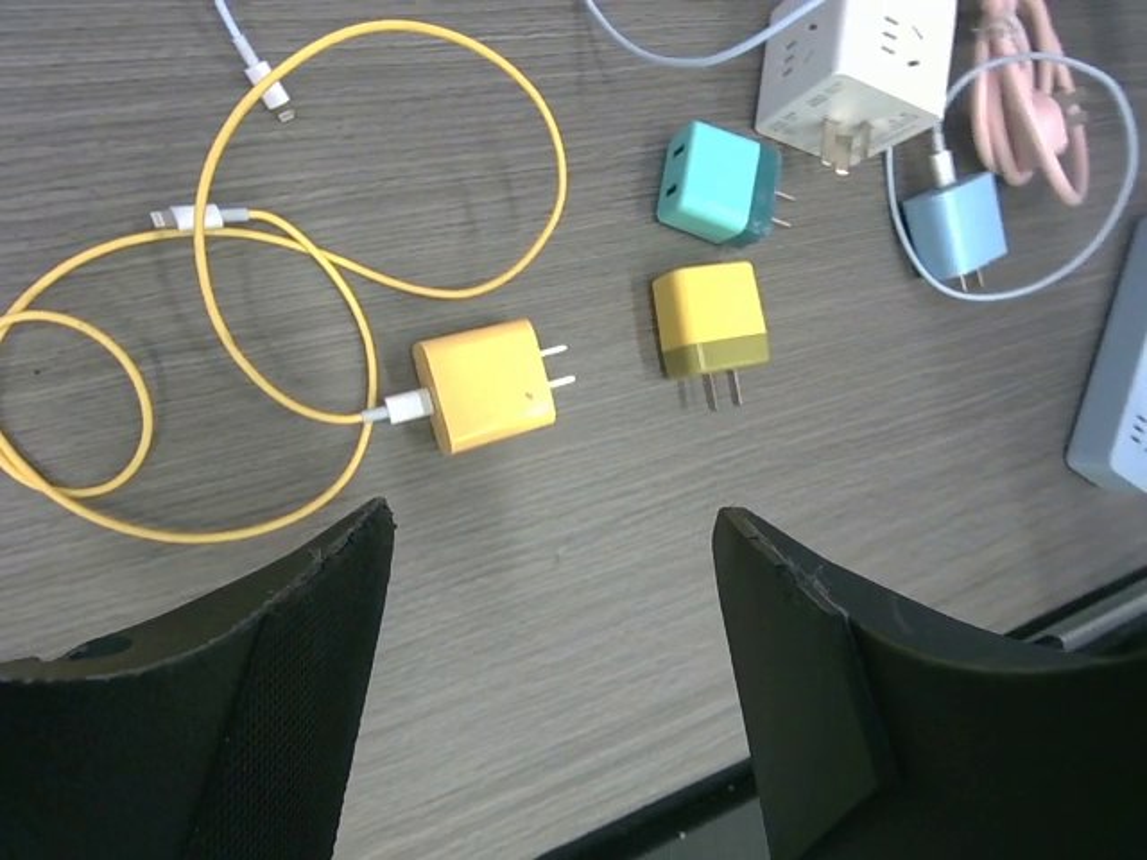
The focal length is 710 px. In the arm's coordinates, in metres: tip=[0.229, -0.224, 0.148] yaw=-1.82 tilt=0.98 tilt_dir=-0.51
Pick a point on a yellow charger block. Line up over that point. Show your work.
Yellow charger block: pixel (484, 375)
Where the gripper would land: (437, 498)
Offset right in the picture: about 0.011 m
Offset up in the picture: about 0.045 m
Picture right, in the arm's axes = (cos(yaw), sin(yaw)) = (cos(-1.82), sin(-1.82)) = (-0.247, -0.969)
Picture up, in the arm's axes = (-sin(yaw), cos(yaw)) = (0.969, -0.247)
Move = offset right * picture right + offset up * picture up = 0.011 * (-0.247, -0.969) + 0.045 * (0.969, -0.247) = (0.041, -0.022) m
New position = tip + move = (0.229, -0.224) + (0.041, -0.022) = (0.270, -0.246) m
Distance to move = sqrt(0.041^2 + (-0.022)^2) = 0.047 m
Lined up already (within 0.02 m)? 0.047 >= 0.02, so no
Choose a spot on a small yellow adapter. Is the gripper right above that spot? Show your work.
Small yellow adapter: pixel (710, 314)
Where the gripper would land: (437, 498)
Offset right in the picture: about 0.106 m
Offset up in the picture: about 0.075 m
Picture right, in the arm's axes = (cos(yaw), sin(yaw)) = (cos(-1.82), sin(-1.82)) = (-0.247, -0.969)
Picture up, in the arm's axes = (-sin(yaw), cos(yaw)) = (0.969, -0.247)
Move = offset right * picture right + offset up * picture up = 0.106 * (-0.247, -0.969) + 0.075 * (0.969, -0.247) = (0.046, -0.121) m
New position = tip + move = (0.229, -0.224) + (0.046, -0.121) = (0.275, -0.345) m
Distance to move = sqrt(0.046^2 + (-0.121)^2) = 0.129 m
Lined up (within 0.02 m)? 0.129 >= 0.02, so no
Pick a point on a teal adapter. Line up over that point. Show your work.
Teal adapter: pixel (719, 196)
Where the gripper would land: (437, 498)
Offset right in the picture: about 0.109 m
Offset up in the picture: about 0.125 m
Picture right, in the arm's axes = (cos(yaw), sin(yaw)) = (cos(-1.82), sin(-1.82)) = (-0.247, -0.969)
Picture up, in the arm's axes = (-sin(yaw), cos(yaw)) = (0.969, -0.247)
Move = offset right * picture right + offset up * picture up = 0.109 * (-0.247, -0.969) + 0.125 * (0.969, -0.247) = (0.094, -0.136) m
New position = tip + move = (0.229, -0.224) + (0.094, -0.136) = (0.323, -0.360) m
Distance to move = sqrt(0.094^2 + (-0.136)^2) = 0.165 m
Lined up already (within 0.02 m)? 0.165 >= 0.02, so no
